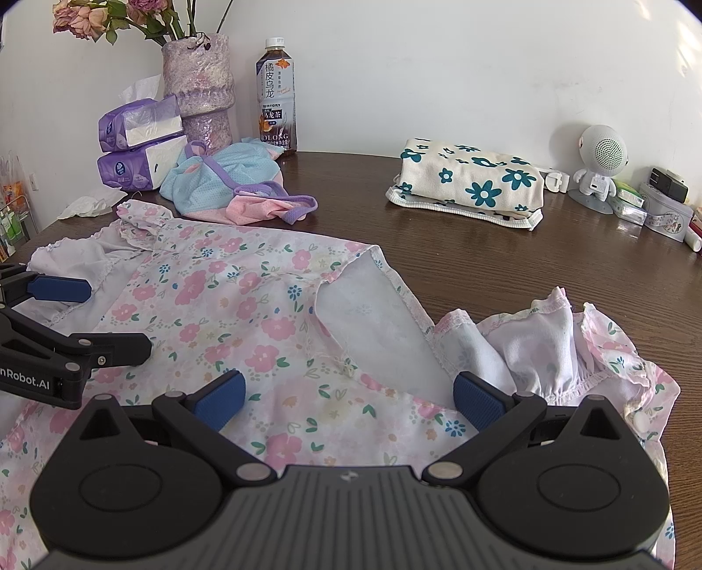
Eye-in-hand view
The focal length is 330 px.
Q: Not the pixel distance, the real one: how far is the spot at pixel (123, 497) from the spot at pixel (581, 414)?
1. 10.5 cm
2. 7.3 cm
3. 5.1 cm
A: 1
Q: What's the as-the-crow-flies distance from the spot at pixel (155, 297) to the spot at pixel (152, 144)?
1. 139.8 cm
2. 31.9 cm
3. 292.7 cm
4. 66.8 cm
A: 2
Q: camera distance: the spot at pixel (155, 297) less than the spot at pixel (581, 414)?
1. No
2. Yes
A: 1
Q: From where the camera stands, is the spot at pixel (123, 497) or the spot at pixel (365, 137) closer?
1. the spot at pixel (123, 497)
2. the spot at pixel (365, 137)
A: 1
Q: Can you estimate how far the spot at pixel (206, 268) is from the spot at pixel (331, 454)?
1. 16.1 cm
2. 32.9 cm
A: 1
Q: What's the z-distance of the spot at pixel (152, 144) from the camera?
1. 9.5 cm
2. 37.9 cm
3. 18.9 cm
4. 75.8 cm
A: 2
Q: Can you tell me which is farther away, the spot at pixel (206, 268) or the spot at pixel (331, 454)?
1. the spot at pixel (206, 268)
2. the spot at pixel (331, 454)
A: 1
